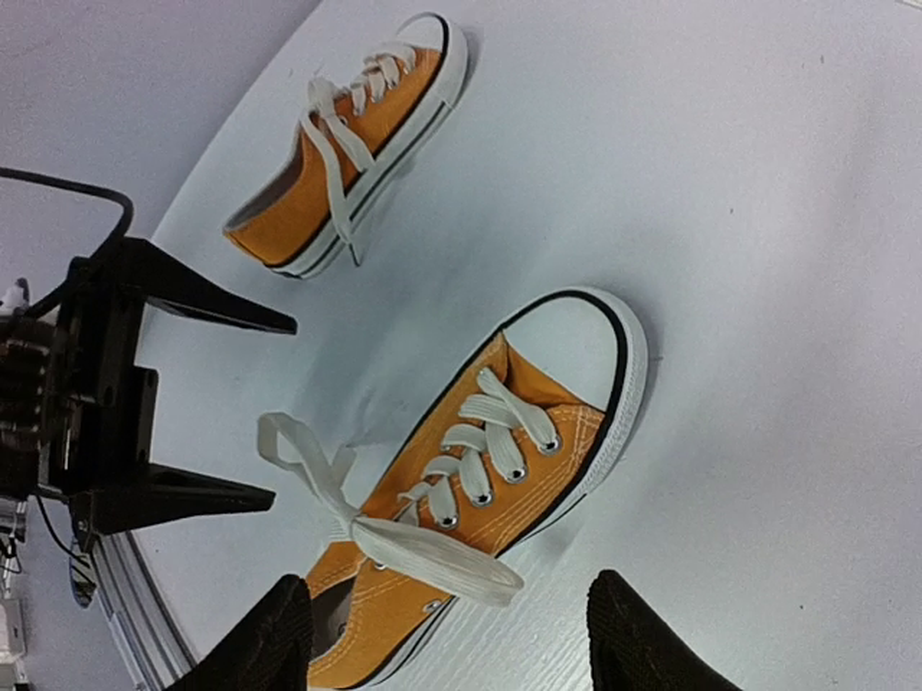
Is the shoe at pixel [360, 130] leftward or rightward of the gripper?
Left
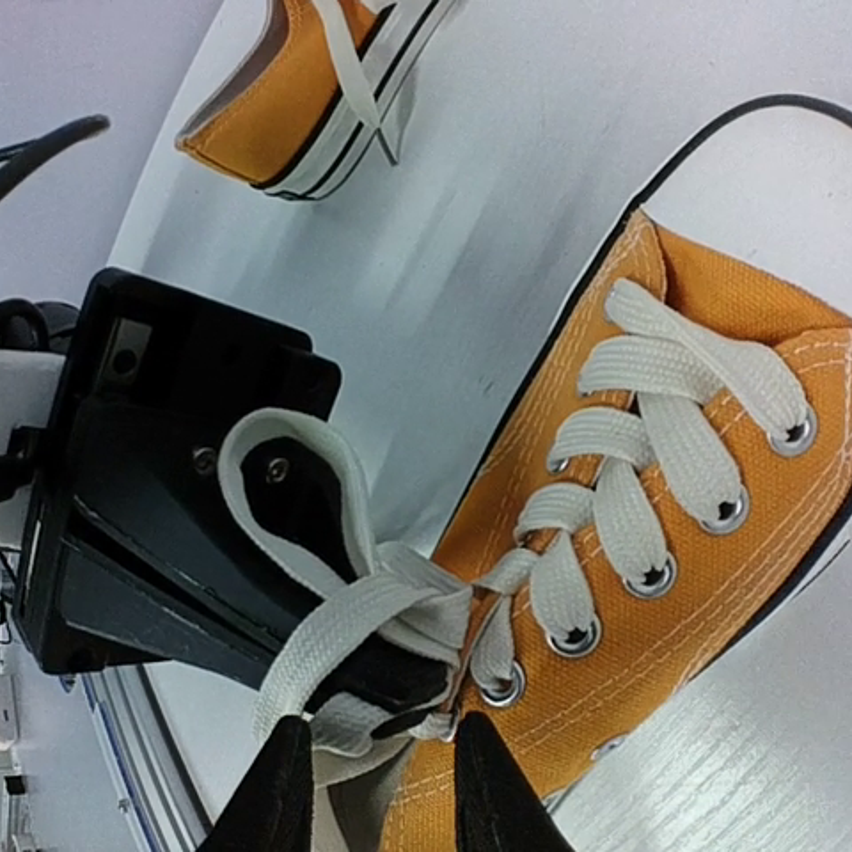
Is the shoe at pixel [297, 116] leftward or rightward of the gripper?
Left
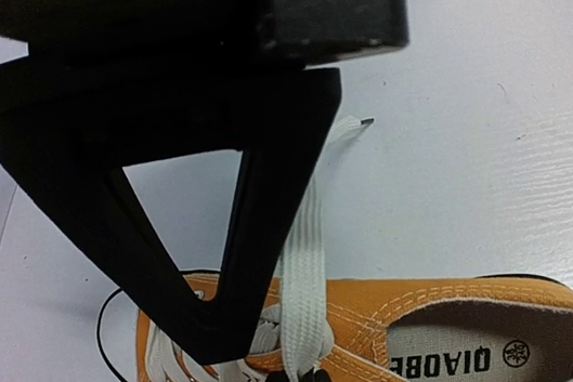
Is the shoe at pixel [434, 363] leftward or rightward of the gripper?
Right
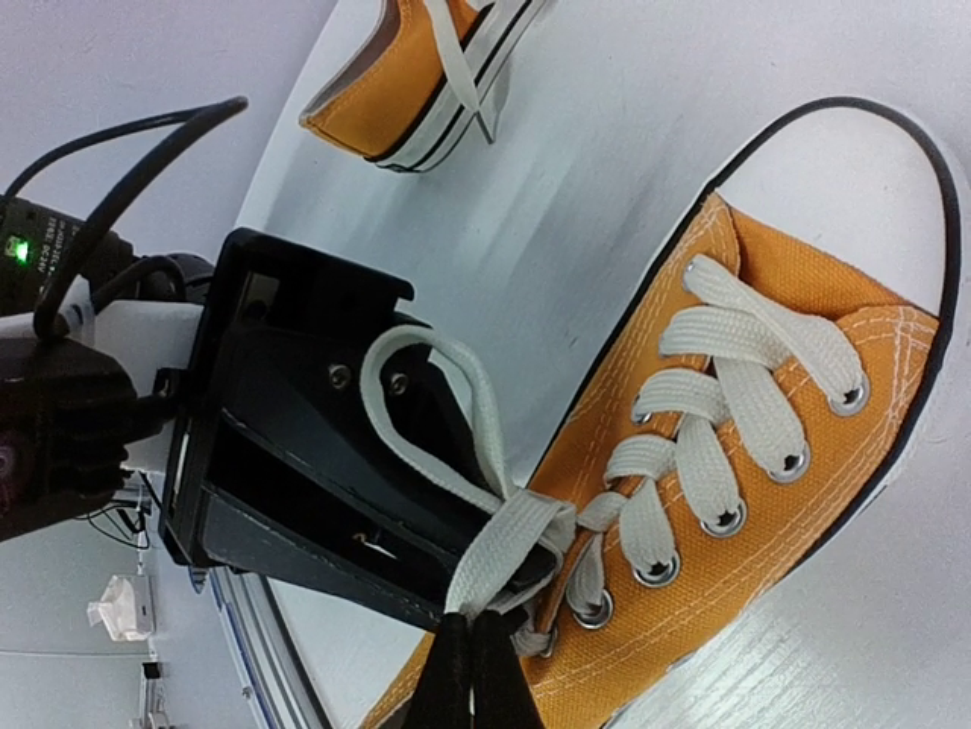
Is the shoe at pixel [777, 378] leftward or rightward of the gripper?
Right
